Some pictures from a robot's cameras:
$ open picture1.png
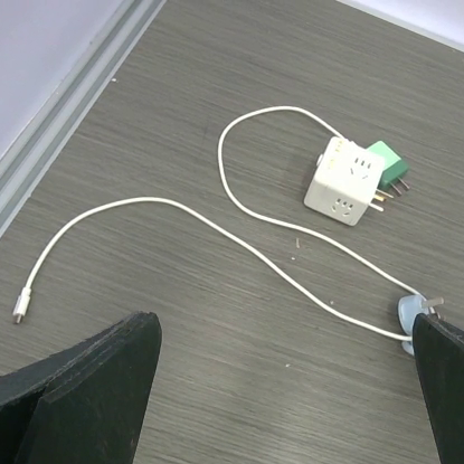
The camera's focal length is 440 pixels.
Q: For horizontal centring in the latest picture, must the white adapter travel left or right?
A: Left.
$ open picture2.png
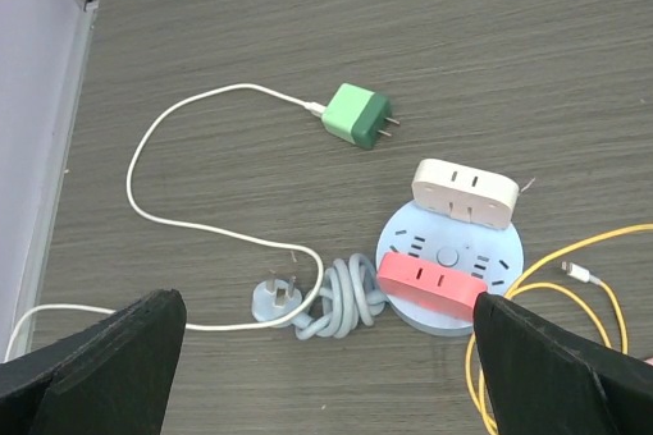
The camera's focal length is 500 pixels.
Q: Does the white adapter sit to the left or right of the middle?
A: Right.
